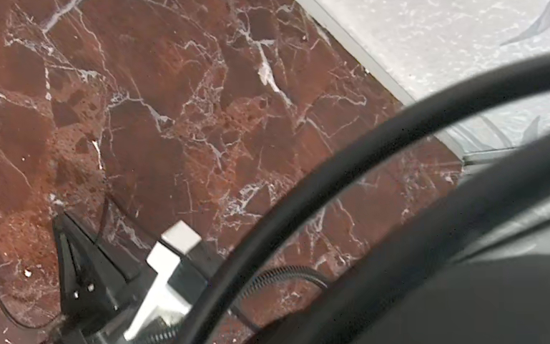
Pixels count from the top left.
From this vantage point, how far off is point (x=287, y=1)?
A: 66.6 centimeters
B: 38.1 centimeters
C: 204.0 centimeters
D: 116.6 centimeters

A

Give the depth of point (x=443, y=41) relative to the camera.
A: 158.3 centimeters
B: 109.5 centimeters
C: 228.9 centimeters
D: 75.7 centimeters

D

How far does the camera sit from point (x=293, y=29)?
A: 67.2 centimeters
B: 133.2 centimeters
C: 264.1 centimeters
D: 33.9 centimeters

A

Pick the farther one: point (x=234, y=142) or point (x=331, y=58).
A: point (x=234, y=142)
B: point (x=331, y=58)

B

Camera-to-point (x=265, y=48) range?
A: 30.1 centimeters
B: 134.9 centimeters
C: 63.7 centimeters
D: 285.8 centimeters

C

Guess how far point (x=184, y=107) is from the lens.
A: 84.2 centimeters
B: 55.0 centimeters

B

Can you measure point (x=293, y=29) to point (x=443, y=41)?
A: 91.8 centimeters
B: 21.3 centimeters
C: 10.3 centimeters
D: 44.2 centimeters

B

